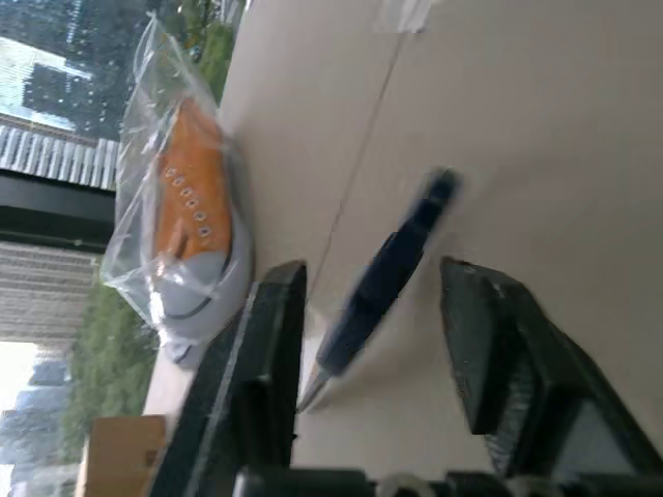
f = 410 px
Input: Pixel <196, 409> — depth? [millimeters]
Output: That's 58 mm.
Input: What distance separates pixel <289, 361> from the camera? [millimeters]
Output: About 75 mm.
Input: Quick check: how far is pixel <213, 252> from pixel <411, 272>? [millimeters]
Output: I'd say 197 mm.
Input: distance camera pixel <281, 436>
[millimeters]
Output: It's roughly 69 mm from the lens.
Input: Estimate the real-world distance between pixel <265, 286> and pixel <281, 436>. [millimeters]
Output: The distance is about 27 mm.
